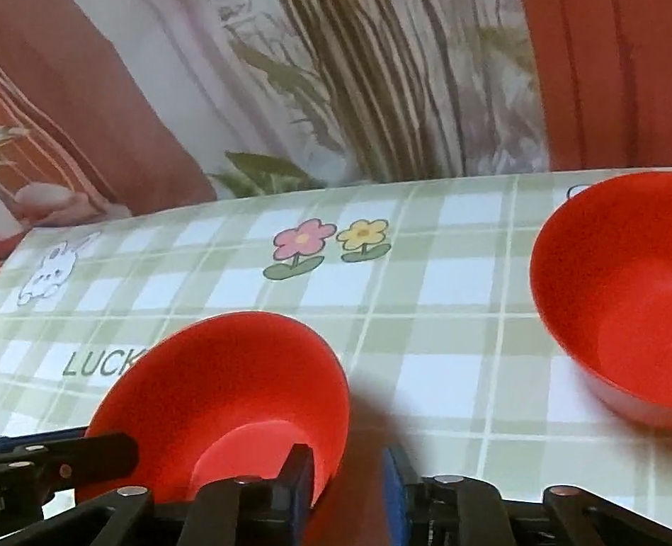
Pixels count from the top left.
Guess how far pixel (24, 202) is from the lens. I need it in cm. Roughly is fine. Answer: 52
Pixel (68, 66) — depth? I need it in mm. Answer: 366
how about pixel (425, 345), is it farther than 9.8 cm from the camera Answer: Yes
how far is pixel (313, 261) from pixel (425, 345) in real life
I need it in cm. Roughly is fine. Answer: 10
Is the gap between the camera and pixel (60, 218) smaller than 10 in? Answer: No
